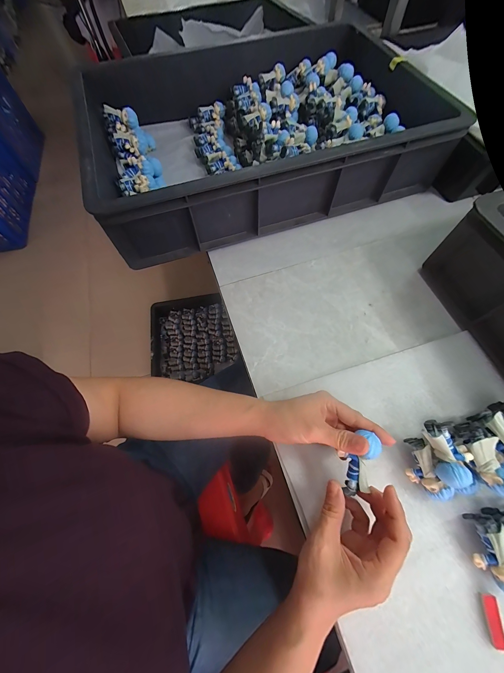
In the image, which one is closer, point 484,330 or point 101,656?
point 101,656

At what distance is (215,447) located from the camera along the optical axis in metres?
0.497

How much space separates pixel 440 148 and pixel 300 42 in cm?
49.7

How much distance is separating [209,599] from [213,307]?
0.970 metres

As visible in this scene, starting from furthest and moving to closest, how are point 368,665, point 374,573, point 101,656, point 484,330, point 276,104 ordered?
point 276,104
point 484,330
point 368,665
point 374,573
point 101,656

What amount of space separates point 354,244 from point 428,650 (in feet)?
1.625

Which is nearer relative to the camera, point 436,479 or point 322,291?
point 436,479

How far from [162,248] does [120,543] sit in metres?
0.364

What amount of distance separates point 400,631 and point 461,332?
34.9 centimetres

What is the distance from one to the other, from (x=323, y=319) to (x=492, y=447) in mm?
229

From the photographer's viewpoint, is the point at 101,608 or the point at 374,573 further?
the point at 374,573

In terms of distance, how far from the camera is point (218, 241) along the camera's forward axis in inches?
16.51

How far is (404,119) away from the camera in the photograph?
0.446 m

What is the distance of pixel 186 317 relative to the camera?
1161 millimetres

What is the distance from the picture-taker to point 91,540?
0.174m

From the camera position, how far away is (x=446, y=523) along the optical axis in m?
0.270

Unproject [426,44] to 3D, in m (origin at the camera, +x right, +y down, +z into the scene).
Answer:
(0.441, -0.736, 0.624)

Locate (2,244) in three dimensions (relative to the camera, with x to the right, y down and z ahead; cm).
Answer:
(-145.8, -53.6, 145.0)

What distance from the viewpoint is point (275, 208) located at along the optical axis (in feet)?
1.338

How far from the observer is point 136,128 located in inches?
18.28

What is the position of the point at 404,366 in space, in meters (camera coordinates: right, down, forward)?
(0.207, 0.041, 0.336)

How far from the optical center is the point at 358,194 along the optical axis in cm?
45.0

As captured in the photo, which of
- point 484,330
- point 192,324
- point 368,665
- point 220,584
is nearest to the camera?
point 368,665
